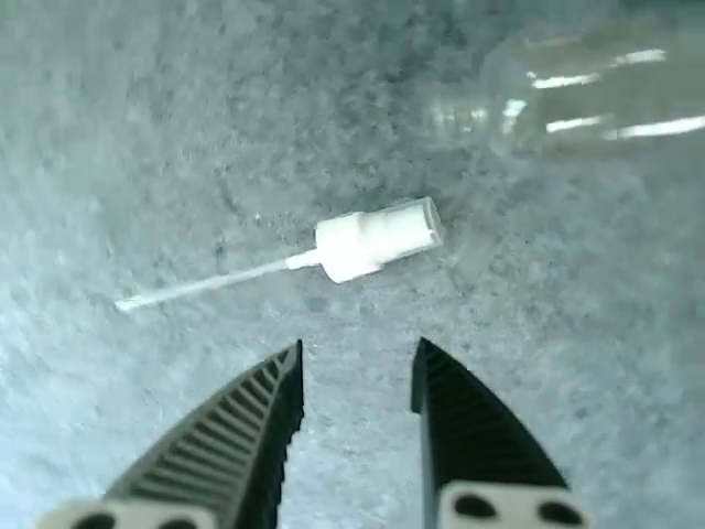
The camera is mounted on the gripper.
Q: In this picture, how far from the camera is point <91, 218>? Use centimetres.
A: Looks like 19.0 centimetres.
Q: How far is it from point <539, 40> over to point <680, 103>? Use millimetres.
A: Just about 46 millimetres.
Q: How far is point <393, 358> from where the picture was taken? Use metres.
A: It's 0.194 metres away.
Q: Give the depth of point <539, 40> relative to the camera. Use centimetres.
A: The camera is 14.8 centimetres from point <539, 40>.
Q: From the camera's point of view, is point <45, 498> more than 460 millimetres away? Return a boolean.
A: False
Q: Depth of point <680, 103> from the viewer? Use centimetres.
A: Its depth is about 14.9 centimetres.
